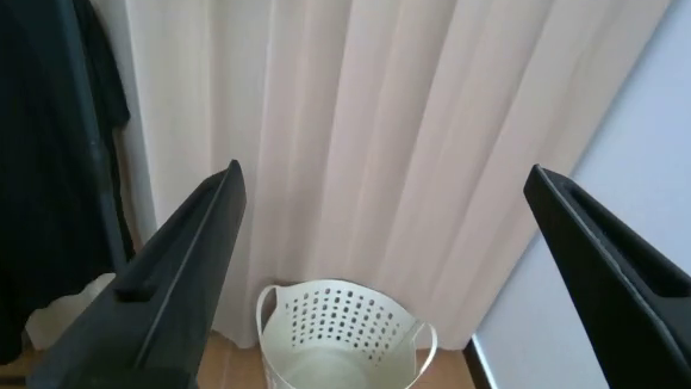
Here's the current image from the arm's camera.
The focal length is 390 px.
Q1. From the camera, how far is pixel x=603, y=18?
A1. Depth: 69.1 centimetres.

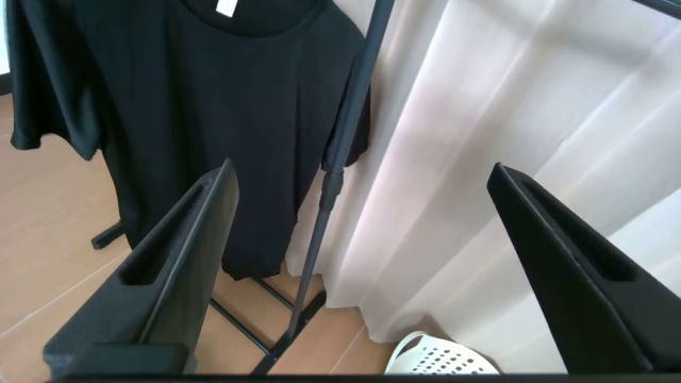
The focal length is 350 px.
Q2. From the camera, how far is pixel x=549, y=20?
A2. Depth: 46.5 centimetres.

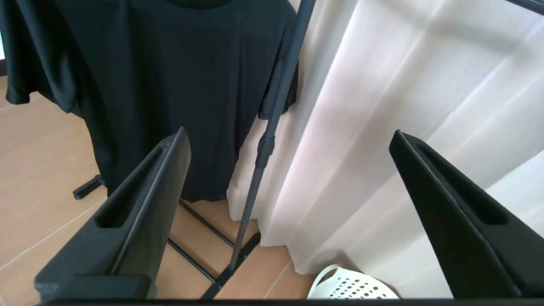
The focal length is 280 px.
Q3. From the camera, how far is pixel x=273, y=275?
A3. Depth: 114.1 centimetres.

